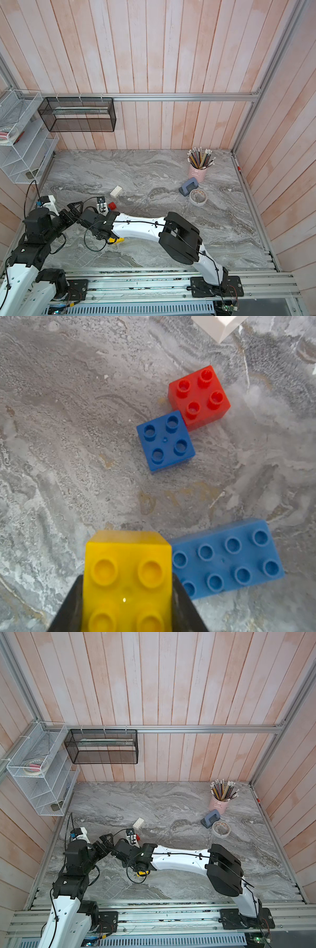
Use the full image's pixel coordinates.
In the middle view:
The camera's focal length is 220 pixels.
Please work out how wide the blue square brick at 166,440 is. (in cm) Approximately 3.3 centimetres
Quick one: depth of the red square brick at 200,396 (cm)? Approximately 15.2 centimetres
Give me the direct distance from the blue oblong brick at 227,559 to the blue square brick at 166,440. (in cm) Approximately 7.9 centimetres
